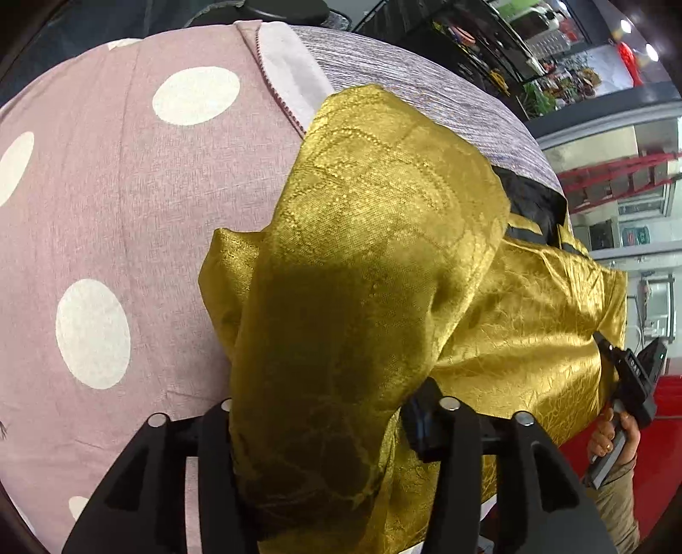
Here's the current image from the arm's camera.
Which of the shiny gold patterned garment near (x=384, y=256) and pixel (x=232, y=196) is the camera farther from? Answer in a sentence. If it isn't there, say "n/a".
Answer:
Pixel (x=232, y=196) is further.
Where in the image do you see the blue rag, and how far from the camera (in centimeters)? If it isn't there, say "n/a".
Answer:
n/a
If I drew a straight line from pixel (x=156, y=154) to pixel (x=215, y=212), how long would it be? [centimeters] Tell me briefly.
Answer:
Around 6.5 cm, point to point.
